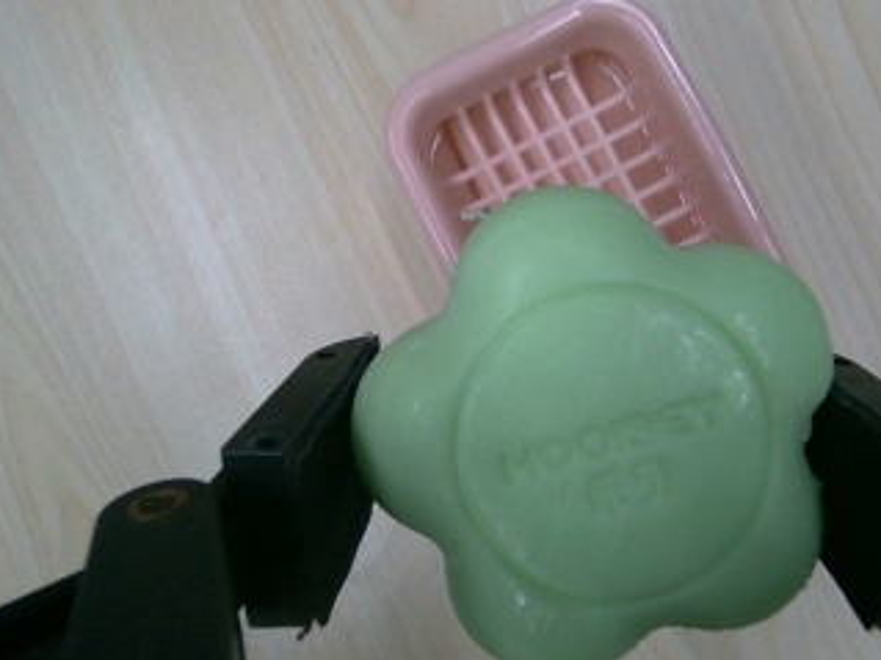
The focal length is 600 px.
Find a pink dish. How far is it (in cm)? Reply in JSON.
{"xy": [564, 103], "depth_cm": 18.2}
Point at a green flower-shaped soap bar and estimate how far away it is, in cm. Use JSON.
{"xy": [584, 412], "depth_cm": 6.9}
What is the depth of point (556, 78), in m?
0.18
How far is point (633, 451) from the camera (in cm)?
6.9
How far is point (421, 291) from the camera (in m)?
0.20
